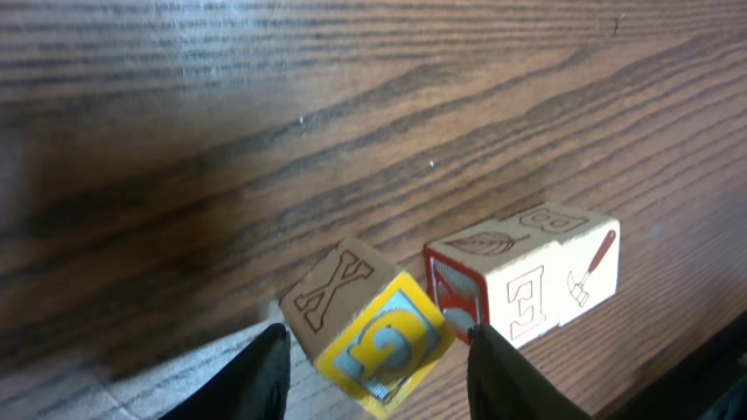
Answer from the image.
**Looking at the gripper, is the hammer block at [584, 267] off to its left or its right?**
right

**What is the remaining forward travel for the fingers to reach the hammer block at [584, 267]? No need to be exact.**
roughly 0.03 meters

